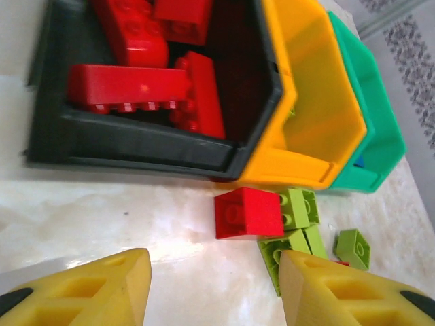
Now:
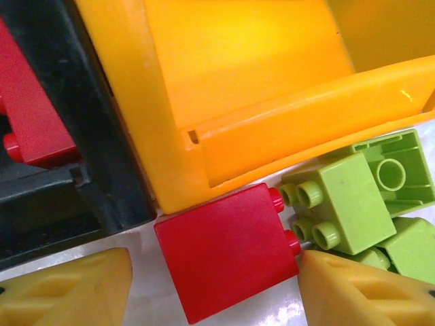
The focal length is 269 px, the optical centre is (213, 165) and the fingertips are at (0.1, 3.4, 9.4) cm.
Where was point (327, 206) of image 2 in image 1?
[288, 206]
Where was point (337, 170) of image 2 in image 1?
[294, 192]
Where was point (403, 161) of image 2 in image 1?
[309, 203]
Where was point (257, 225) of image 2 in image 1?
[274, 203]
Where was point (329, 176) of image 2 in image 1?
[291, 193]
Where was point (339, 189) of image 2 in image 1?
[294, 200]
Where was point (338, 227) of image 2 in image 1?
[292, 216]
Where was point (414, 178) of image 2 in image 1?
[312, 211]
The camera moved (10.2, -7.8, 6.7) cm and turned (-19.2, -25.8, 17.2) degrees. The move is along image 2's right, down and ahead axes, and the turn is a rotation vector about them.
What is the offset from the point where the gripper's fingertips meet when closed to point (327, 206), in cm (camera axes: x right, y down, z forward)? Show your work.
In image 1: (288, 206)
Lens distortion: small
Corrected for the turn = (288, 206) rotated by (19.2, 25.8, -17.2) degrees = (450, 59)
Parallax in y = 59 - 206 = -147 px
Pixels from centre = 59 - 165 = -106 px
Depth = (focal length * move down - pixels from centre * move ahead) / parallax = (269 * (-7.8) - (-106) * 6.7) / (-147) = (-2098.2 - (-710.2)) / (-147) = -1388 / (-147) = 9.4 cm
Right of the camera = (x - centre x) * depth / focal length = (327 - 213) * 9.4 / 269 = 4.0 cm
Down from the camera = (y - centre y) * depth / focal length = (206 - 165) * 9.4 / 269 = 1.4 cm
Offset = (right, down, depth) - fingertips = (4.0, 1.4, 9.4) - (0.1, 3.4, 9.4) = (3.9, -2.0, 0.0) cm
Is that point where the fingertips would close? maybe
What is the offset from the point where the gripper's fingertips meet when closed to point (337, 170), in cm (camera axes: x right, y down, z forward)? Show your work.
In image 1: (294, 192)
Lens distortion: small
Corrected for the turn = (294, 192) rotated by (19.2, 25.8, -17.2) degrees = (458, 36)
Parallax in y = 36 - 170 = -134 px
Pixels from centre = 36 - 165 = -129 px
Depth = (focal length * move down - pixels from centre * move ahead) / parallax = (269 * (-7.8) - (-129) * 6.7) / (-134) = (-2098.2 - (-864.3)) / (-134) = -1233.9 / (-134) = 9.2 cm
Right of the camera = (x - centre x) * depth / focal length = (337 - 213) * 9.2 / 269 = 4.2 cm
Down from the camera = (y - centre y) * depth / focal length = (170 - 165) * 9.2 / 269 = 0.2 cm
Offset = (right, down, depth) - fingertips = (4.2, 0.2, 9.2) - (0.1, 3.4, 9.4) = (4.1, -3.2, -0.2) cm
Is that point where the fingertips would close? no
